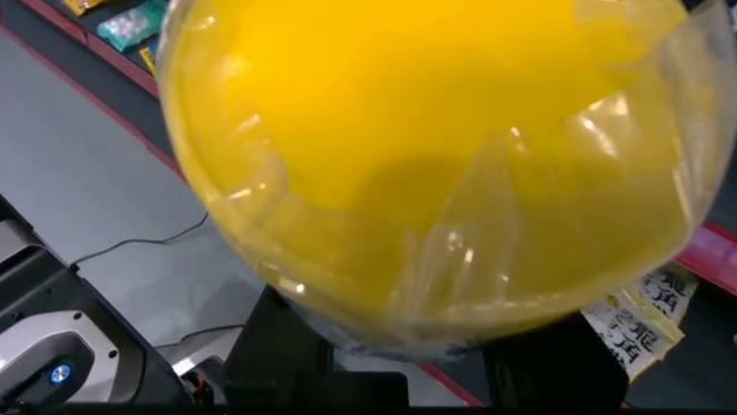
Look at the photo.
Input: which one is more distant the spot at pixel <722, 277> or the spot at pixel <238, 288>
Output: The spot at pixel <238, 288>.
Input: How far is the spot at pixel <141, 27> located from the spot at pixel <145, 238> in cm?
Output: 66 cm.
Input: From the camera's point of view, which is nearer: the spot at pixel <141, 27> or the spot at pixel <90, 174>?
Output: The spot at pixel <141, 27>.
Input: Which has the lower depth value, the spot at pixel <661, 326> or the spot at pixel <145, 238>?
Output: The spot at pixel <661, 326>.
Input: Depth to the spot at pixel <75, 230>, please. Answer in cm.
Output: 132 cm.
Input: Using depth, how far is the spot at pixel <75, 230> from the spot at pixel <722, 277> in cm?
Output: 164 cm.
Input: Any idea how far the spot at pixel <238, 288> is from the spot at pixel <90, 174> in cm?
Output: 74 cm.
